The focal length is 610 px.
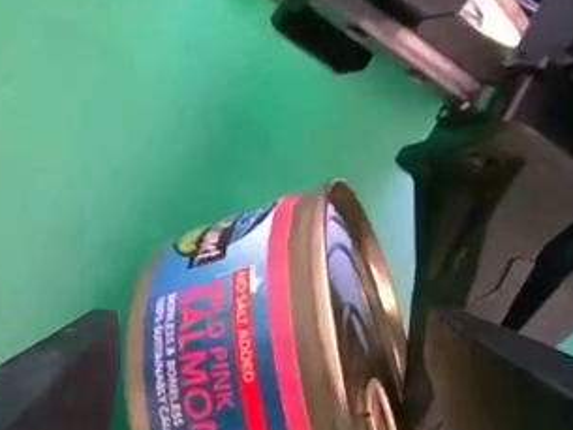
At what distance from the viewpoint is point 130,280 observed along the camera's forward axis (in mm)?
182

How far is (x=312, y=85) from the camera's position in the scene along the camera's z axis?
0.302m

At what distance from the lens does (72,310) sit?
16.6 cm

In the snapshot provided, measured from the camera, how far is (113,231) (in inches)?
7.44

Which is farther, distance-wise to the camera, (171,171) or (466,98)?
(171,171)

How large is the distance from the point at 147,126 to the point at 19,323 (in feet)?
0.309

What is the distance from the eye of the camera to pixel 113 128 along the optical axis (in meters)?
0.214

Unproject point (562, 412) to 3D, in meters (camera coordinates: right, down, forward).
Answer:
(0.032, 0.023, 0.073)

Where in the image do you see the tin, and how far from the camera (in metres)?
(267, 387), 0.112 metres

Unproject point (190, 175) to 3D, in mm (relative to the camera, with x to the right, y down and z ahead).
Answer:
(-36, -14, 222)

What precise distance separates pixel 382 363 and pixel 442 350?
0.054 m

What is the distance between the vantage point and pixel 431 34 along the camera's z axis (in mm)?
156

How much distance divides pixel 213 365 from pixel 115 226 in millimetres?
88

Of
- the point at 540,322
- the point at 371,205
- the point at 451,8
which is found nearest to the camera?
the point at 451,8

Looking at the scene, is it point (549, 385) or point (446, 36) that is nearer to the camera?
point (549, 385)

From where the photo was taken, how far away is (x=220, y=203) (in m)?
0.222

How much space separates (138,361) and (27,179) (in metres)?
0.086

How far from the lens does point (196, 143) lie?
0.233m
